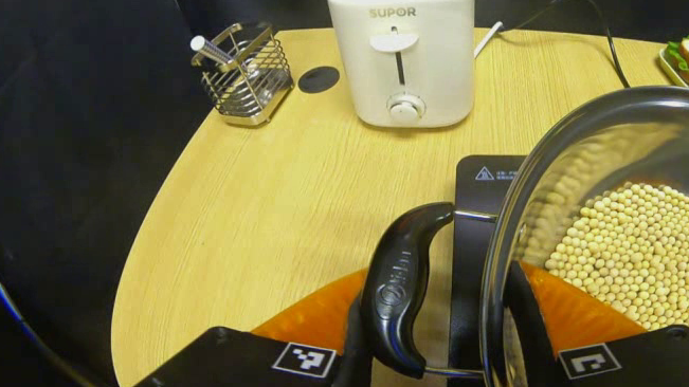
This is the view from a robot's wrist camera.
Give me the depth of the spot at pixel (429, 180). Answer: Depth: 27.5 centimetres.
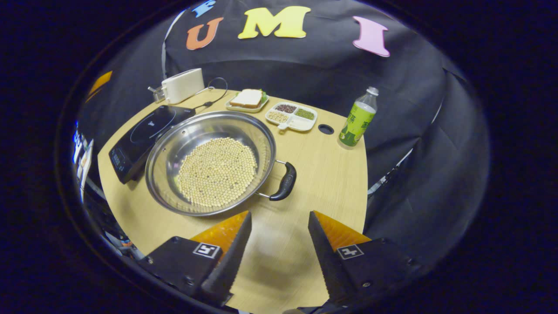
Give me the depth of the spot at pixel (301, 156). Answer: Depth: 34.5 centimetres.
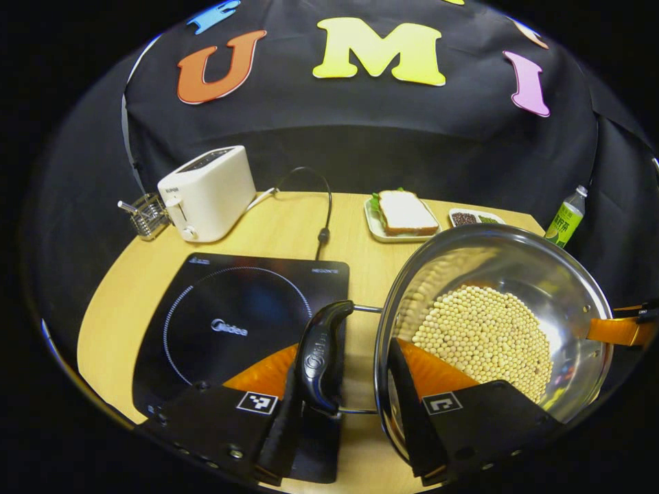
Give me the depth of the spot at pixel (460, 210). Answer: Depth: 41.4 centimetres.
